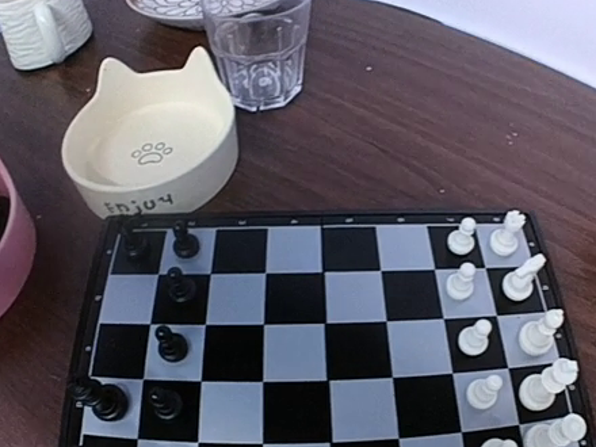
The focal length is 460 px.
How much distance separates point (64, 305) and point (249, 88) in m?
0.209

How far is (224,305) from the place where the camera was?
24.6 cm

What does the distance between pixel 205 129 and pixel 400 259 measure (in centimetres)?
17.9

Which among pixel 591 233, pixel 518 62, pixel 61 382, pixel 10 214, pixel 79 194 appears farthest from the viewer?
pixel 518 62

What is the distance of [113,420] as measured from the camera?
0.205 meters

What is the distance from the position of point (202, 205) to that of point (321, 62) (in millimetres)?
190

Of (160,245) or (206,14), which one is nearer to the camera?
(160,245)

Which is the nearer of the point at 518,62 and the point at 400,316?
the point at 400,316

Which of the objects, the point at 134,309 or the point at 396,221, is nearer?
the point at 134,309

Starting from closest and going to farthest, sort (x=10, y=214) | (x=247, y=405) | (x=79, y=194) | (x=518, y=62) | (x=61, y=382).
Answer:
1. (x=247, y=405)
2. (x=61, y=382)
3. (x=10, y=214)
4. (x=79, y=194)
5. (x=518, y=62)

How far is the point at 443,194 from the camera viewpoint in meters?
0.310

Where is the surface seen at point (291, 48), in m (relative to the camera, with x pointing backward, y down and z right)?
(-0.330, -0.132, -0.007)

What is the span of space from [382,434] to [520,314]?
0.104m

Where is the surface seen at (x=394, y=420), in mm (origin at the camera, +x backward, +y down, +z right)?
(-204, 95, 45)

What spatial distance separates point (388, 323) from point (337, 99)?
21.1 cm

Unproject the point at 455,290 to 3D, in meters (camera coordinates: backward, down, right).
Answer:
(-0.239, 0.036, 0.086)

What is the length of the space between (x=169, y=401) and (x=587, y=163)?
1.165 ft

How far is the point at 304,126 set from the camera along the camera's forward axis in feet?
1.167

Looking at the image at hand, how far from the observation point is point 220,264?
262mm

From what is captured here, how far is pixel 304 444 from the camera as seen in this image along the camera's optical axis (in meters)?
0.199

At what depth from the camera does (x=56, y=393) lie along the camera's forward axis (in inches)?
9.12

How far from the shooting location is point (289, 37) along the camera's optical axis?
318 millimetres

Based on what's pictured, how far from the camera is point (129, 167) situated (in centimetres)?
32.2
